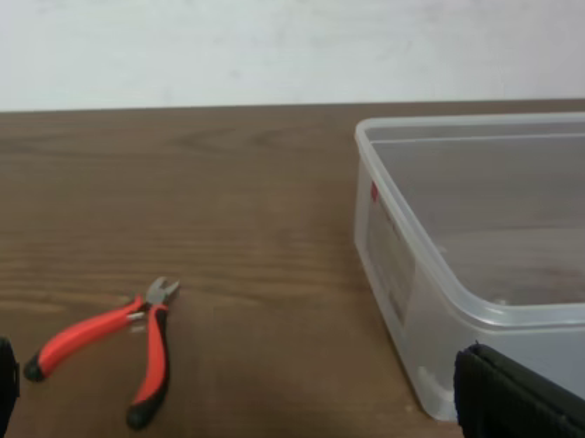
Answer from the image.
- Distance the end effector must still advance to draw level with the container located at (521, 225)? I need it in inches.
- ~10.2 inches
- is the gripper right of the container
Answer yes or no.
- No
